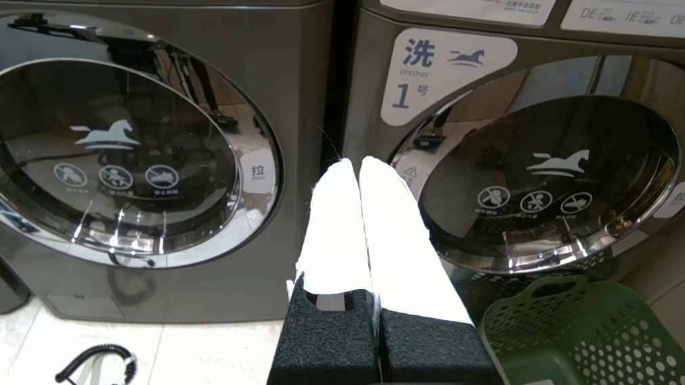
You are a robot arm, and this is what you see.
The front-to-back separation from the surface at (x=115, y=260) back to the surface at (x=476, y=300) is 14.8 cm.
The floor at (x=191, y=365) sits 106.3 cm from the camera.
The direct distance between the floor at (x=191, y=365) and the surface at (x=585, y=246) works out to 91.4 cm.
The camera sees the surface at (x=585, y=246) at a depth of 85.6 cm.
The z-distance from the camera to the surface at (x=179, y=255) is 86.1 cm.
Between the surface at (x=457, y=122) and the surface at (x=317, y=161), the one more in the foreground is the surface at (x=457, y=122).
The surface at (x=22, y=327) has a depth from the camera of 107.3 cm.
